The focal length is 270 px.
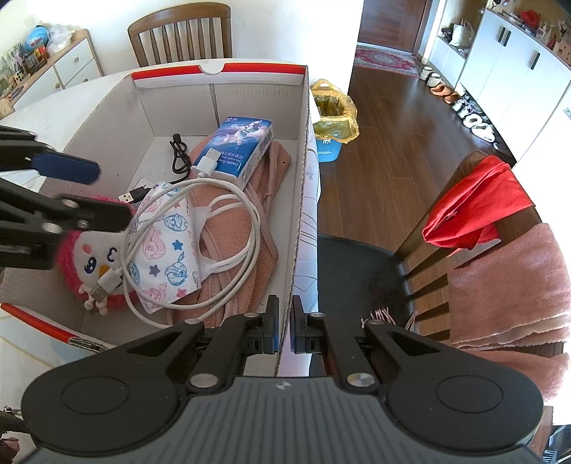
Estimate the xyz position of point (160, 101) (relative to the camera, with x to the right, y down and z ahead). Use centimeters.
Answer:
(-14.9, -16.3, 26.5)

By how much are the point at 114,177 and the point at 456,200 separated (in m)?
0.466

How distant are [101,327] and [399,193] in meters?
1.279

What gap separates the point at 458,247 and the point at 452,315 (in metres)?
0.114

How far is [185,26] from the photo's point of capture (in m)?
0.792

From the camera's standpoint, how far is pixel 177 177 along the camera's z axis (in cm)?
28.3

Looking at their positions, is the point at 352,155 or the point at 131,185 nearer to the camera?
the point at 131,185

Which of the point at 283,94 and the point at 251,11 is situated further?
the point at 251,11

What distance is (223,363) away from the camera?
2.41 inches

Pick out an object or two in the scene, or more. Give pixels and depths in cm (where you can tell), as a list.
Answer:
- blue carton (243, 146): 22.4 cm
- black cable (178, 157)
- cardboard box (300, 186)
- yellow-lined bin (332, 118): 104.0 cm
- coiled white USB cable (228, 257)
- patterned face mask (168, 250): 18.5 cm

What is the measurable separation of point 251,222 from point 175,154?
159 mm

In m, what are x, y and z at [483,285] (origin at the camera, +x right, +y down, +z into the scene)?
(0.283, 0.067, 0.298)

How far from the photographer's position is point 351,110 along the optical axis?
107.0 centimetres

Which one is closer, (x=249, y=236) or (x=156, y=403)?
(x=156, y=403)

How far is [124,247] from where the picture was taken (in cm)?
17.2

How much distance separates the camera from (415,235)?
0.504m

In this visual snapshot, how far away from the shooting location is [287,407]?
0.153ft

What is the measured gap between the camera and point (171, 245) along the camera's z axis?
0.187 meters
